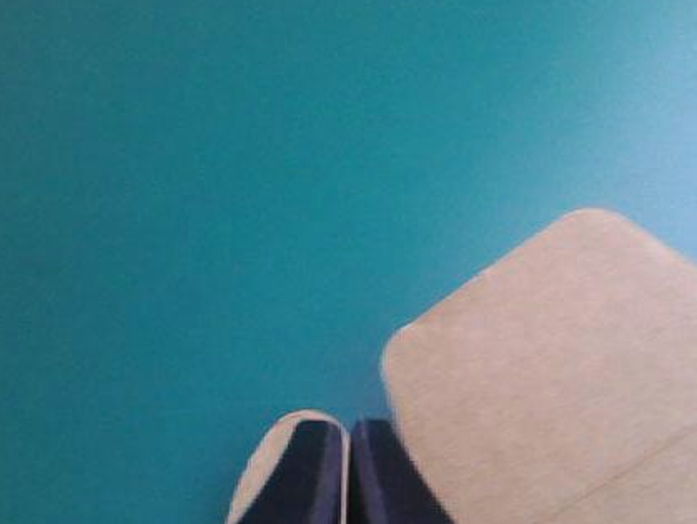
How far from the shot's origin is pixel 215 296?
46.0cm

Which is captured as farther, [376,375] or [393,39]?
[393,39]

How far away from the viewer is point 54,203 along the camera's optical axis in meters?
0.50

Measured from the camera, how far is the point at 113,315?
45.7cm

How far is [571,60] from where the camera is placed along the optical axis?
0.53 metres

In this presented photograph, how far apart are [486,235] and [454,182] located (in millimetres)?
41

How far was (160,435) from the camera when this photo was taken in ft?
1.38

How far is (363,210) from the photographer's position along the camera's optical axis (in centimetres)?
48.5

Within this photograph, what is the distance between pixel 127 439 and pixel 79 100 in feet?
0.79

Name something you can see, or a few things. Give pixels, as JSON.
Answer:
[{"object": "box", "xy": [604, 403]}]

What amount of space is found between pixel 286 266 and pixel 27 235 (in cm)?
15.8

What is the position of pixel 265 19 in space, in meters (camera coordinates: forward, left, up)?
(0.571, 0.058, 0.169)

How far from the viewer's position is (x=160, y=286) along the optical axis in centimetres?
46.5

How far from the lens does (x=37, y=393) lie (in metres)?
0.43

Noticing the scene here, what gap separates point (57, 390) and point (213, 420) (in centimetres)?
8.7

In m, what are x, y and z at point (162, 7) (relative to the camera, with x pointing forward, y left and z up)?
(0.584, 0.132, 0.181)

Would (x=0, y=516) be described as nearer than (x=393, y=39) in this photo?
Yes
